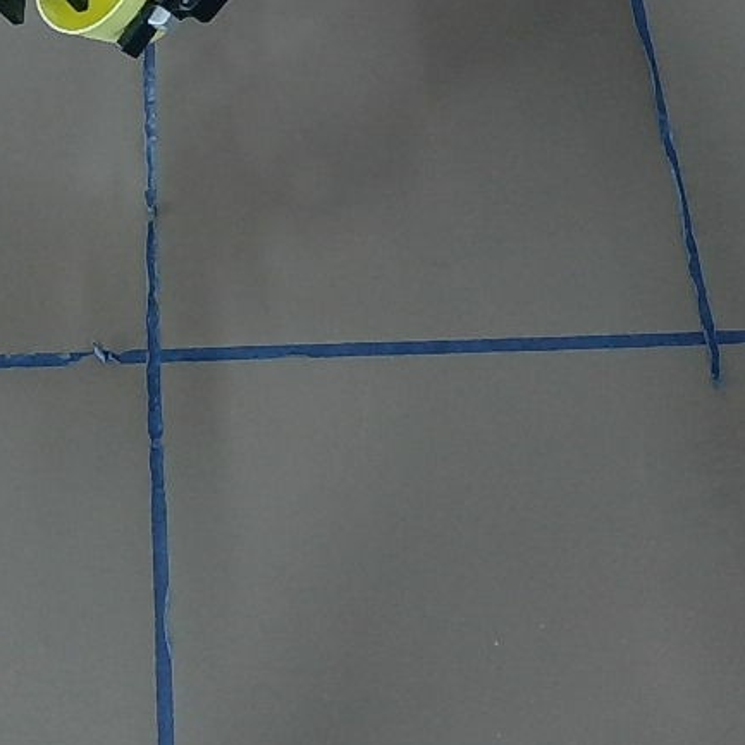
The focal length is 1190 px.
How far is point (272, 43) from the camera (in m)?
0.946
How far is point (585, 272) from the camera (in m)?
0.879
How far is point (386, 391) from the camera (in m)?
0.832
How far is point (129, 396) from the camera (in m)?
0.820
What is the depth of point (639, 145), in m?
0.924
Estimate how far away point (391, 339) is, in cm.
84.5
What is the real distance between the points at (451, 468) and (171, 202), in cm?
27.7
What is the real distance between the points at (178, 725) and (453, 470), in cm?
24.4
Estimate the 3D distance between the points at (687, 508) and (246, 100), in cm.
43.0
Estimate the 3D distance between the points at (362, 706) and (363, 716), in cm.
0.6
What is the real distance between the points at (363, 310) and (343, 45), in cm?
22.8
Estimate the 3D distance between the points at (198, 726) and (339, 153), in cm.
41.5
